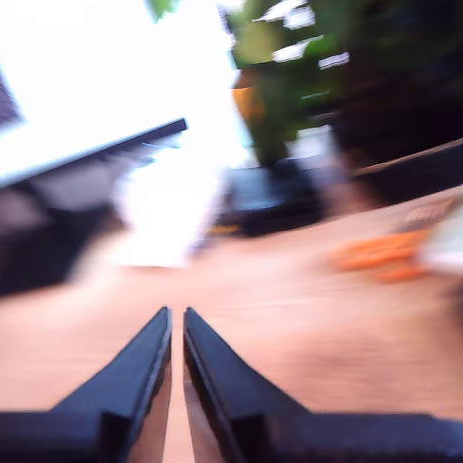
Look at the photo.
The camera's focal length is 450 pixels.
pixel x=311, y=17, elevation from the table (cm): 16.2
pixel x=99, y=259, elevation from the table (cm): 0.0
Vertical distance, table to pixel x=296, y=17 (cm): 16.5
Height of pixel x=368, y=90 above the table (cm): 7.6
